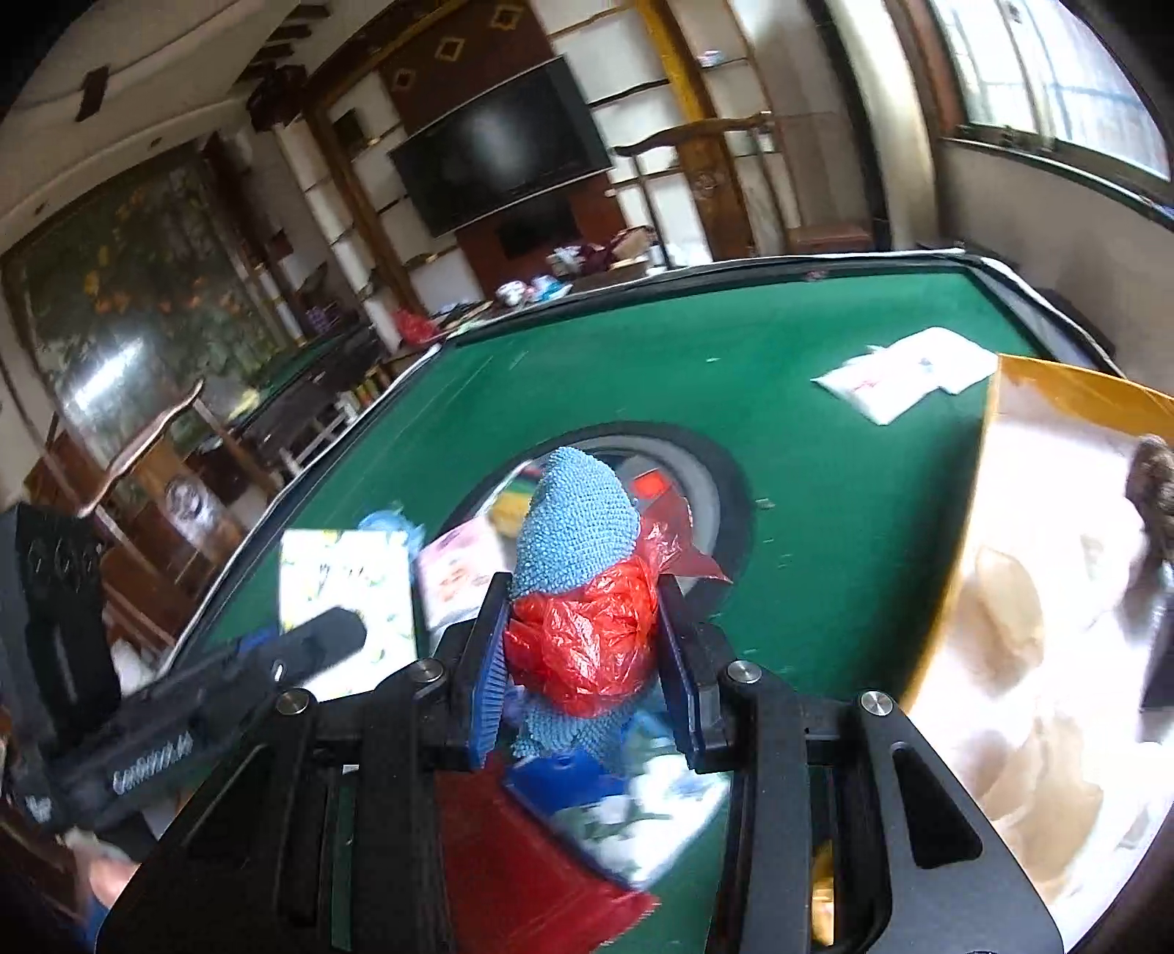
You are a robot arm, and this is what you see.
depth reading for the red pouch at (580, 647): 9 centimetres
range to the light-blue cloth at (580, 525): 10 centimetres
